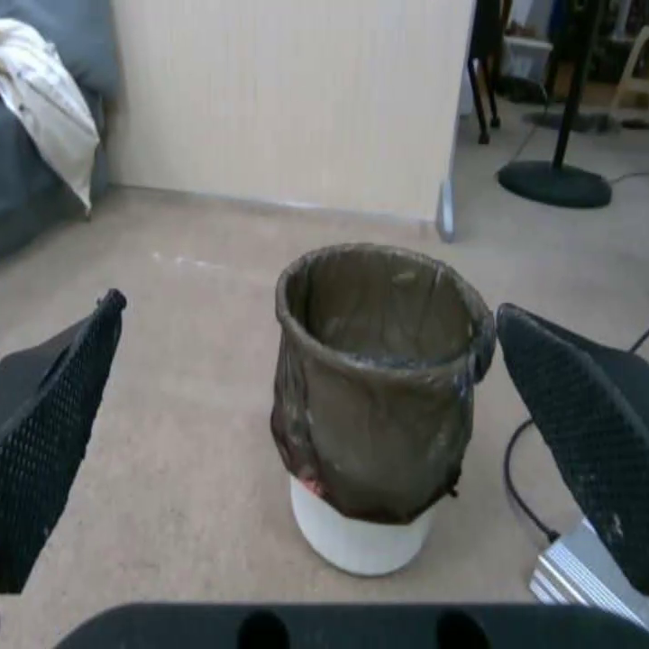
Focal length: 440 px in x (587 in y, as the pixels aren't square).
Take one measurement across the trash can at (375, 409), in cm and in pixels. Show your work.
True size ≈ 23.5 cm
Edges: (273, 405), (473, 413)
Apparent size = √((473 − 273)² + (413 − 405)²) = 200 px
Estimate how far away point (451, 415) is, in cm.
47.7
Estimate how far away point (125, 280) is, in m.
1.141
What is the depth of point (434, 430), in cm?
47.5
